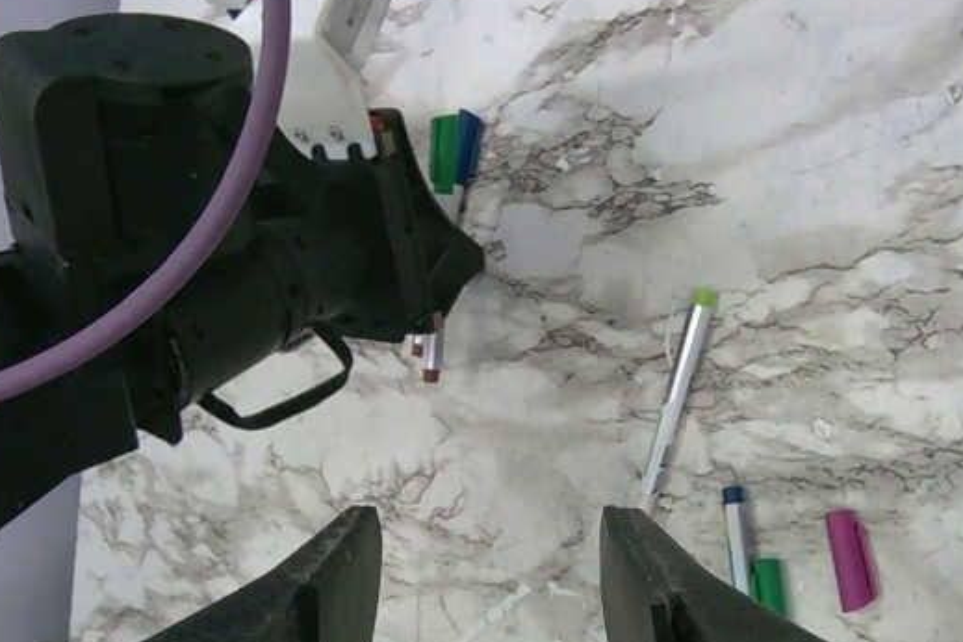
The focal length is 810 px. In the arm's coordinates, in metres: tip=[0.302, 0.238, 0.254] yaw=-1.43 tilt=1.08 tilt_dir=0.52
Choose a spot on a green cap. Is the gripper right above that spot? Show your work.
Green cap: pixel (767, 579)
Where the gripper would land: (826, 500)
Error right in the picture: about -0.025 m
Error up in the picture: about -0.035 m
Picture right, in the arm's axes = (cos(yaw), sin(yaw)) = (cos(-1.43), sin(-1.43)) = (0.140, -0.990)
Picture up, in the arm's axes = (-sin(yaw), cos(yaw)) = (0.990, 0.140)
Move = error right * picture right + error up * picture up = -0.025 * (0.140, -0.990) + (-0.035) * (0.990, 0.140) = (-0.038, 0.020) m
New position = tip + move = (0.302, 0.238) + (-0.038, 0.020) = (0.264, 0.258) m
Length of the move = sqrt((-0.038)^2 + 0.020^2) = 0.043 m
Lined up (within 0.02 m)? 0.043 >= 0.02, so no
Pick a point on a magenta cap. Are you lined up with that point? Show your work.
Magenta cap: pixel (848, 537)
Where the gripper would land: (826, 500)
Error right in the picture: about 0.010 m
Error up in the picture: about -0.016 m
Picture right, in the arm's axes = (cos(yaw), sin(yaw)) = (cos(-1.43), sin(-1.43)) = (0.140, -0.990)
Picture up, in the arm's axes = (-sin(yaw), cos(yaw)) = (0.990, 0.140)
Move = error right * picture right + error up * picture up = 0.010 * (0.140, -0.990) + (-0.016) * (0.990, 0.140) = (-0.014, -0.012) m
New position = tip + move = (0.302, 0.238) + (-0.014, -0.012) = (0.288, 0.226) m
Length of the move = sqrt((-0.014)^2 + (-0.012)^2) = 0.018 m
Lined up (within 0.02 m)? 0.018 < 0.02, so yes
